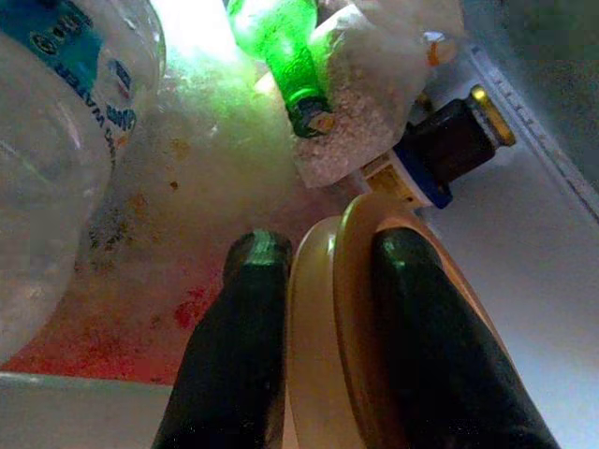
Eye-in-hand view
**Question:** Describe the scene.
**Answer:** Two dark gripper fingers hold a pale, round-edged object above a cluttered, stained surface. A large clear container with a blue label is on the left, and a green bottle, a clear bag of pale grainy contents and some small dark containers are near the top. There are reddish stains on the surface.

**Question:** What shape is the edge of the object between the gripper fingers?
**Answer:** Its edge is rounded and curved.

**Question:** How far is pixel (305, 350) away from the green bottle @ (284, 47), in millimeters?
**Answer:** 226 mm

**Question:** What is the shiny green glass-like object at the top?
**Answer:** Bottle

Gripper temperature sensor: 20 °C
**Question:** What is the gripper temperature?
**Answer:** The gripper temperature is 20 °C.

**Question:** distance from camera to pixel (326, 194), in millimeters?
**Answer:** 282 mm

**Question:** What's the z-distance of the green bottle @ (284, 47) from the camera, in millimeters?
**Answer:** 252 mm

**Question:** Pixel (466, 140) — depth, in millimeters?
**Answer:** 343 mm

